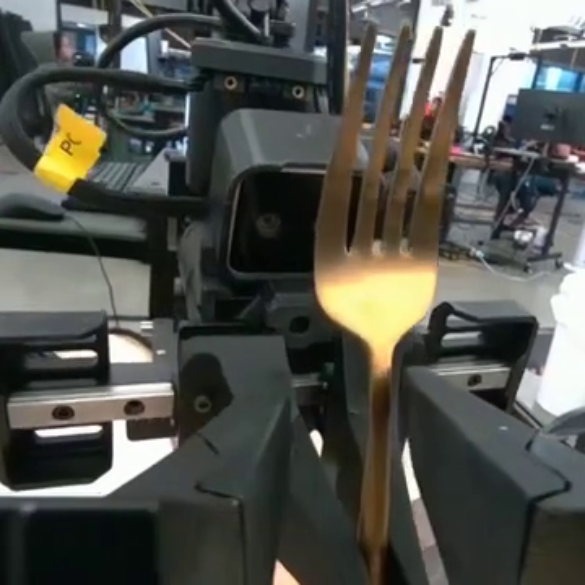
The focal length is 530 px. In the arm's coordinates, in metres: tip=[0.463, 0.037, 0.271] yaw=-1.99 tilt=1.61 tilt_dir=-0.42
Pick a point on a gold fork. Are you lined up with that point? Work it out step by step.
Gold fork: pixel (389, 246)
Going straight down, the gripper lands at: (331, 513)
Error right in the picture ≈ 0.005 m
Error up in the picture ≈ 0.018 m
Picture right, in the arm's axes = (cos(yaw), sin(yaw)) = (cos(-1.99), sin(-1.99)) = (-0.407, -0.913)
Picture up, in the arm's axes = (-sin(yaw), cos(yaw)) = (0.913, -0.407)
Move = error right × picture right + error up × picture up = 0.005 × (-0.407, -0.913) + 0.018 × (0.913, -0.407) = (0.014, -0.012) m
Goal = tip + move = (0.463, 0.037) + (0.014, -0.012) = (0.477, 0.025) m
Distance to move = √(0.014² + (-0.012)²) = 0.018 m
Lined up (within 0.02 m)? 0.018 < 0.02, so yes
